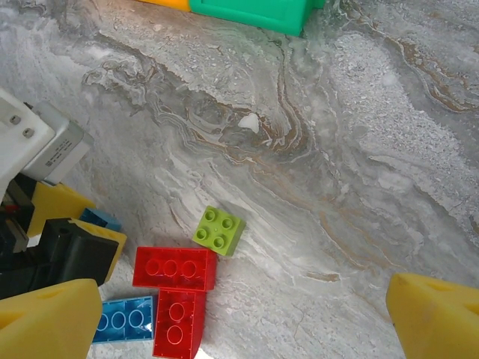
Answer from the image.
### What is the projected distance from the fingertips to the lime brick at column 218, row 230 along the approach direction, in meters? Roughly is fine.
0.13 meters.

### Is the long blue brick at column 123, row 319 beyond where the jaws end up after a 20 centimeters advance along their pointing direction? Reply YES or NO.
NO.

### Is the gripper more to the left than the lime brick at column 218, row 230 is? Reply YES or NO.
NO.

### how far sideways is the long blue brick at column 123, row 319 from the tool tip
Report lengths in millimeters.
94 millimeters left.

